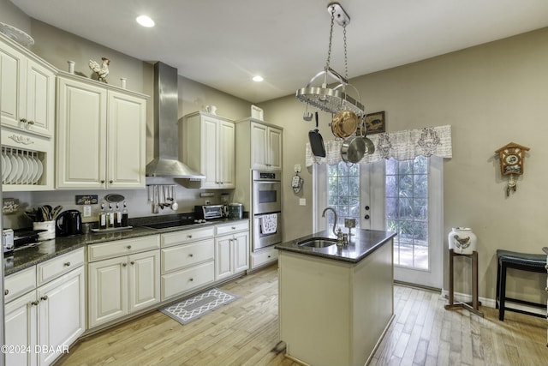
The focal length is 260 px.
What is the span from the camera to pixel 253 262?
4.08 meters

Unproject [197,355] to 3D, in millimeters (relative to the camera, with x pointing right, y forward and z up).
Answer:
(-634, 2176, -1423)

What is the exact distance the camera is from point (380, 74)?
367 cm

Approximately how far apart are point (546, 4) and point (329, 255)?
117 inches

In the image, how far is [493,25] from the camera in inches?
103

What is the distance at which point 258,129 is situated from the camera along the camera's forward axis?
420 centimetres

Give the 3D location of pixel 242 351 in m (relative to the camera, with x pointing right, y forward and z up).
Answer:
(-0.26, 2.23, -1.42)

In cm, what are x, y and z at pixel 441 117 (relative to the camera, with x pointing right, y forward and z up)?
(206, 323, 81)

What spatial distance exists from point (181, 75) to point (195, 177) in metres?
1.51

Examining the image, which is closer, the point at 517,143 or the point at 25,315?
the point at 25,315

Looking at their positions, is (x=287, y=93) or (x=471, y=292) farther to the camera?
(x=287, y=93)

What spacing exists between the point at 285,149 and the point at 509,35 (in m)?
3.12

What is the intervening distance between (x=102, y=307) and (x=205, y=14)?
9.47 ft

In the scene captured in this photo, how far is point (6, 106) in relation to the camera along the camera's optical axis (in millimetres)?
1870

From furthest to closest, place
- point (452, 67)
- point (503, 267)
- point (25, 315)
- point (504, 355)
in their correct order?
point (452, 67), point (503, 267), point (504, 355), point (25, 315)

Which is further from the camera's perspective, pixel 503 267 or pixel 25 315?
pixel 503 267

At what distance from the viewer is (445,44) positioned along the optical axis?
9.75 feet

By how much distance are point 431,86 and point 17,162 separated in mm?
4305

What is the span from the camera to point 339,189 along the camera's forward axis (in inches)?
162

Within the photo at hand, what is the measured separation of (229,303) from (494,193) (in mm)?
3251

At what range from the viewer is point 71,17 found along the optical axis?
2484 mm

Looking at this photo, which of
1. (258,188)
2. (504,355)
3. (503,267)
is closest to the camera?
(504,355)

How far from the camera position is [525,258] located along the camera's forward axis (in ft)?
8.39
